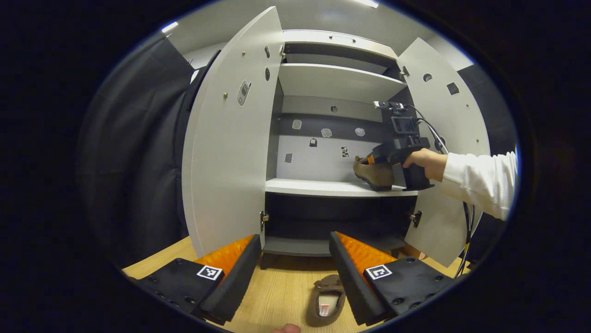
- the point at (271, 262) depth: 42 cm
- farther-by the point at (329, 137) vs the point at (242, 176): 42 cm
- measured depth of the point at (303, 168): 69 cm
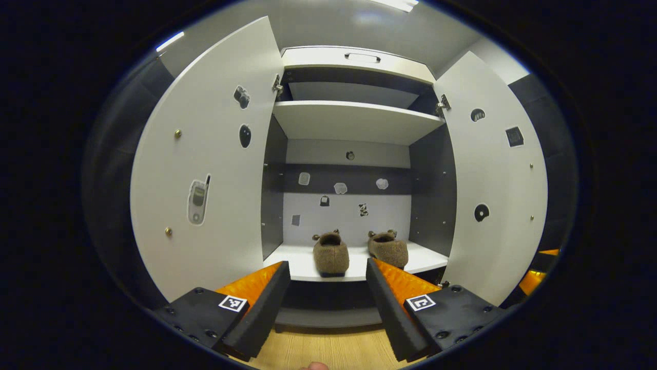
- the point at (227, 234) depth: 19 cm
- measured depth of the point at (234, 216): 21 cm
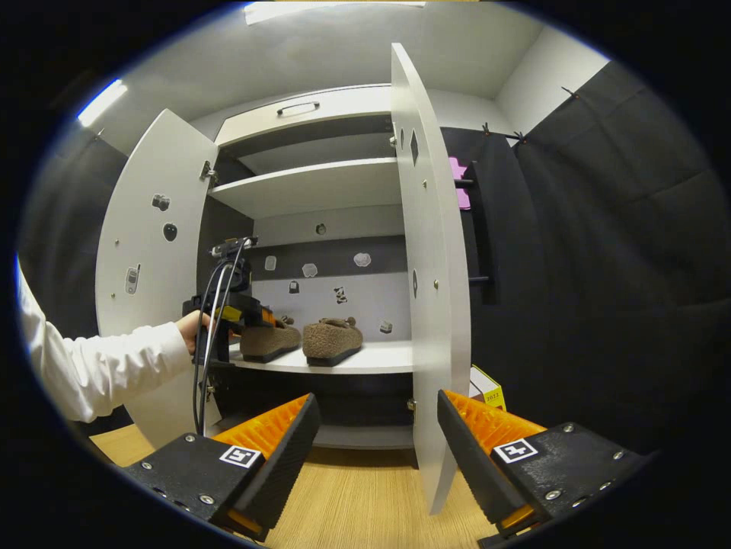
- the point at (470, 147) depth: 91 cm
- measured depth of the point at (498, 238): 83 cm
